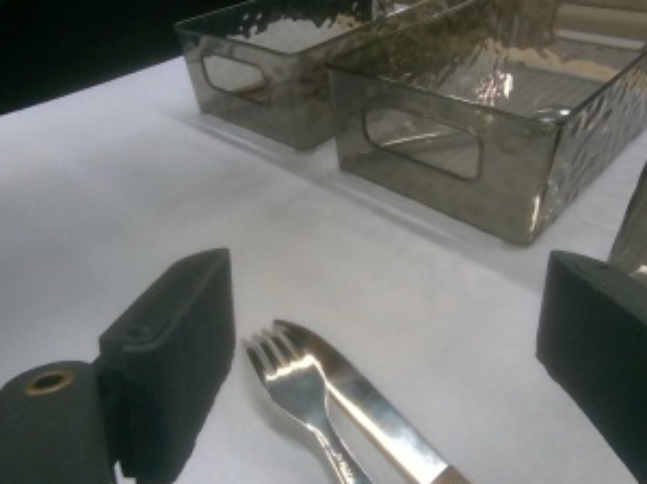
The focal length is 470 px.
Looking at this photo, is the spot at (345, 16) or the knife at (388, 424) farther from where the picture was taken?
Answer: The spot at (345, 16).
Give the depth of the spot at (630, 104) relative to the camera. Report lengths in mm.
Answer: 288 millimetres.
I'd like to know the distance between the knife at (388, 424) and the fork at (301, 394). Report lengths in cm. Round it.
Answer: 4 centimetres.
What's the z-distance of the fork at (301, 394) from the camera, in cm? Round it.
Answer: 19 centimetres.
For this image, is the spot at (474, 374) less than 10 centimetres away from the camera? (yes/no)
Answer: No.
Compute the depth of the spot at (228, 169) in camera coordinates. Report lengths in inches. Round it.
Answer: 14 inches.
